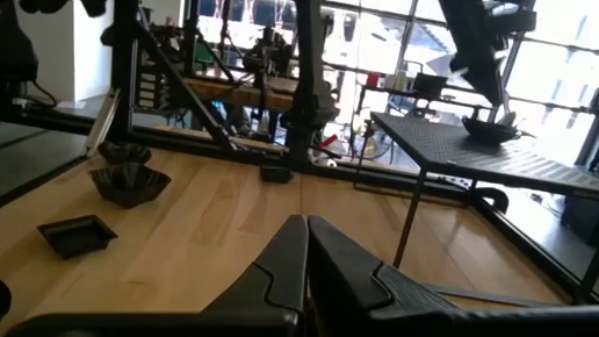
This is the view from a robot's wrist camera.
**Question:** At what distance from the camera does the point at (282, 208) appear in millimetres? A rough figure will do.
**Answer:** Seen from the camera, the point at (282, 208) lies at a depth of 588 millimeters.

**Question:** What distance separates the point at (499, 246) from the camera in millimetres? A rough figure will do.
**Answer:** The distance between the lens and the point at (499, 246) is 602 millimeters.

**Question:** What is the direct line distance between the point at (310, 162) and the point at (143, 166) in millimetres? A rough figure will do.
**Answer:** In the real scene, the point at (310, 162) and the point at (143, 166) are separated by 334 millimeters, point to point.

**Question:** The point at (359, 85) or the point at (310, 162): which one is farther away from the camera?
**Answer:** Ranking the point at (359, 85) and the point at (310, 162) by depth, the farther comes out as the point at (359, 85).

